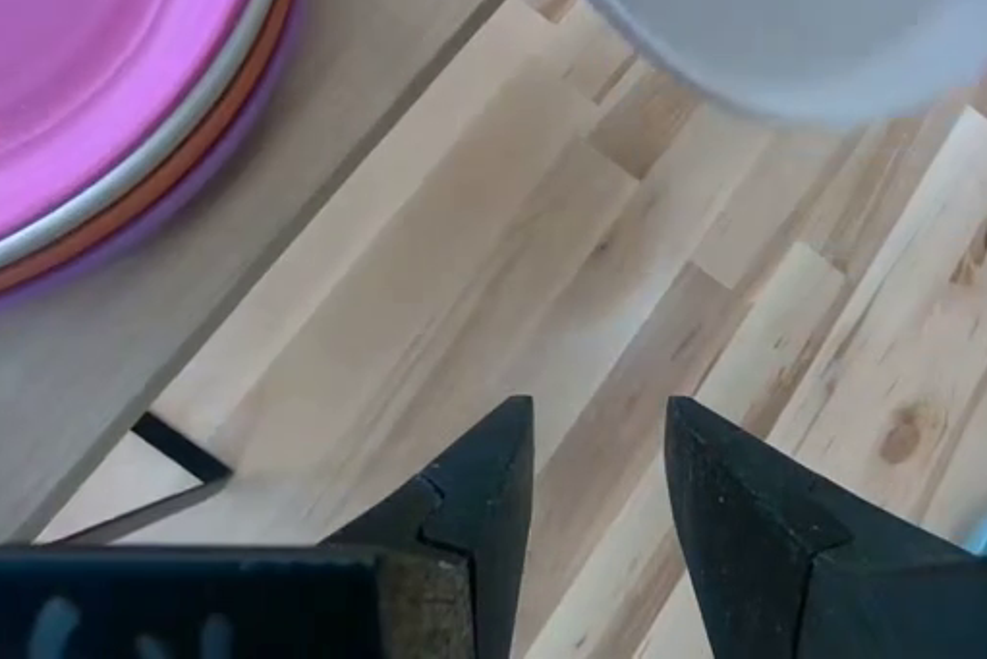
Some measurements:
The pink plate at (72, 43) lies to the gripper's left.
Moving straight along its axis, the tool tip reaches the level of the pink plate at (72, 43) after 2.0 inches.
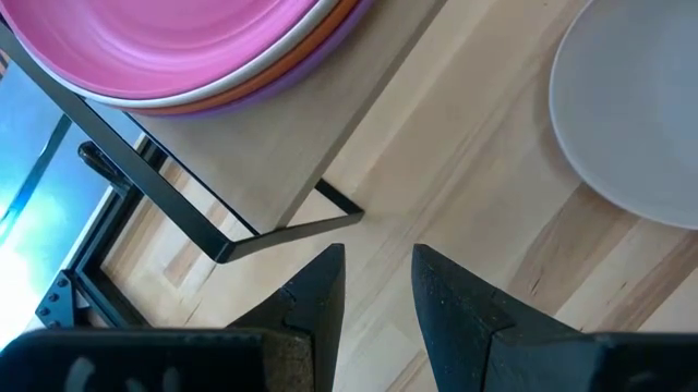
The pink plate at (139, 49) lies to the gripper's left.
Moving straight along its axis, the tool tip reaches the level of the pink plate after 2.2 inches.
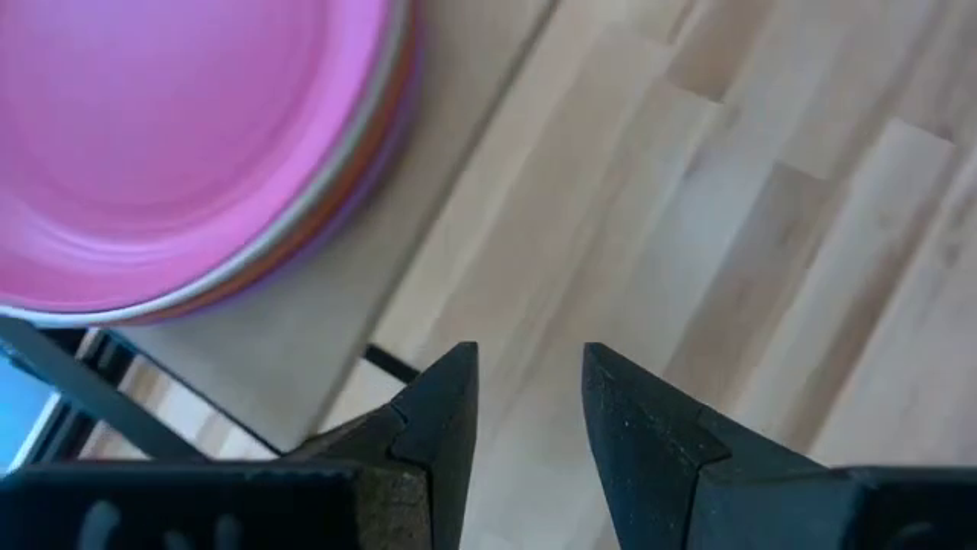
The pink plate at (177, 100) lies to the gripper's left.
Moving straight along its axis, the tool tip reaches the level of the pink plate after 2.9 inches.
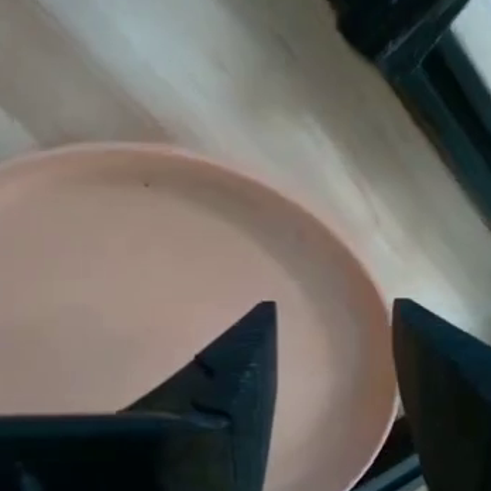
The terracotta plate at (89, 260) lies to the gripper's left.
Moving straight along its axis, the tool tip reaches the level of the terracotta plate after 2.1 inches.
